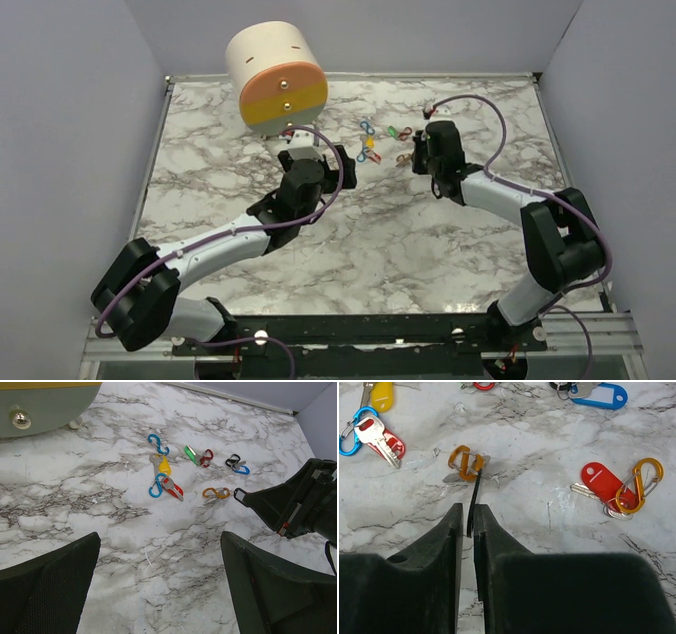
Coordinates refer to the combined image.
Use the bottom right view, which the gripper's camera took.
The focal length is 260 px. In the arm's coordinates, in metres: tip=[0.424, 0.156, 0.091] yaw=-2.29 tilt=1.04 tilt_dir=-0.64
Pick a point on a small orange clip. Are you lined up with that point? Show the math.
Small orange clip: pixel (466, 462)
Where the gripper would land if lowered vertically: (483, 511)
Offset right in the image ≈ -0.013 m
Offset up in the image ≈ 0.041 m
Image right, in the arm's axes = (cos(yaw), sin(yaw)) = (cos(-2.29), sin(-2.29)) = (-0.659, -0.752)
Image up, in the arm's axes = (-sin(yaw), cos(yaw)) = (0.752, -0.659)
Move = offset right × image right + offset up × image up = -0.013 × (-0.659, -0.752) + 0.041 × (0.752, -0.659) = (0.039, -0.017) m
Goal = tip + move = (0.424, 0.156) + (0.039, -0.017) = (0.463, 0.139) m
Distance to move = √(0.039² + (-0.017)²) = 0.043 m
Lined up (within 0.02 m)? 0.043 ≥ 0.02, so no
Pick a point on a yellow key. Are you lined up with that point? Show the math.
Yellow key: pixel (381, 393)
Where the gripper would land if lowered vertically: (483, 511)
Offset right in the image ≈ -0.092 m
Offset up in the image ≈ 0.108 m
Image right, in the arm's axes = (cos(yaw), sin(yaw)) = (cos(-2.29), sin(-2.29)) = (-0.659, -0.752)
Image up, in the arm's axes = (-sin(yaw), cos(yaw)) = (0.752, -0.659)
Move = offset right × image right + offset up × image up = -0.092 × (-0.659, -0.752) + 0.108 × (0.752, -0.659) = (0.142, -0.002) m
Goal = tip + move = (0.424, 0.156) + (0.142, -0.002) = (0.566, 0.154) m
Distance to move = √(0.142² + (-0.002)²) = 0.142 m
Lined up (within 0.02 m)? 0.142 ≥ 0.02, so no
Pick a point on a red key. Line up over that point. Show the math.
Red key: pixel (390, 445)
Where the gripper would land if lowered vertically: (483, 511)
Offset right in the image ≈ -0.082 m
Offset up in the image ≈ 0.059 m
Image right, in the arm's axes = (cos(yaw), sin(yaw)) = (cos(-2.29), sin(-2.29)) = (-0.659, -0.752)
Image up, in the arm's axes = (-sin(yaw), cos(yaw)) = (0.752, -0.659)
Move = offset right × image right + offset up × image up = -0.082 × (-0.659, -0.752) + 0.059 × (0.752, -0.659) = (0.098, 0.023) m
Goal = tip + move = (0.424, 0.156) + (0.098, 0.023) = (0.522, 0.179) m
Distance to move = √(0.098² + 0.023²) = 0.101 m
Lined up already (within 0.02 m)? 0.101 ≥ 0.02, so no
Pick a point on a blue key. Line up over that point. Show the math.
Blue key: pixel (600, 394)
Where the gripper would land if lowered vertically: (483, 511)
Offset right in the image ≈ 0.103 m
Offset up in the image ≈ 0.097 m
Image right, in the arm's axes = (cos(yaw), sin(yaw)) = (cos(-2.29), sin(-2.29)) = (-0.659, -0.752)
Image up, in the arm's axes = (-sin(yaw), cos(yaw)) = (0.752, -0.659)
Move = offset right × image right + offset up × image up = 0.103 × (-0.659, -0.752) + 0.097 × (0.752, -0.659) = (0.005, -0.141) m
Goal = tip + move = (0.424, 0.156) + (0.005, -0.141) = (0.429, 0.015) m
Distance to move = √(0.005² + (-0.141)²) = 0.141 m
Lined up already (within 0.02 m)? 0.141 ≥ 0.02, so no
